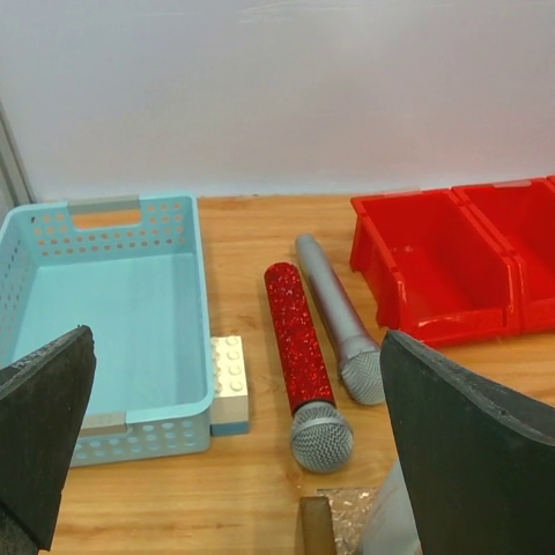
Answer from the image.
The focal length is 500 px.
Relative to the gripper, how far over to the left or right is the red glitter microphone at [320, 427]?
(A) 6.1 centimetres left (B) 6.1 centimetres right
(B) 6.1 centimetres right
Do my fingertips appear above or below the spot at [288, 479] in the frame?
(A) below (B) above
(B) above
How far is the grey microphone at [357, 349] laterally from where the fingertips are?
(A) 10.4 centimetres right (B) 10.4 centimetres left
(A) 10.4 centimetres right
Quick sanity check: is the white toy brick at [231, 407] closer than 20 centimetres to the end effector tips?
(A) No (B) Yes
(A) No
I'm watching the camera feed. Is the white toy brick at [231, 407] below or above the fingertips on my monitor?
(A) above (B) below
(B) below
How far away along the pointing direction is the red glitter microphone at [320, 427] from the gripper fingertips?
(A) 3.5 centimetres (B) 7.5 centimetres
(B) 7.5 centimetres
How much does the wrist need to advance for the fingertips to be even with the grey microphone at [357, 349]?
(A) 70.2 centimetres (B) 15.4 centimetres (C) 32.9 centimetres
(B) 15.4 centimetres
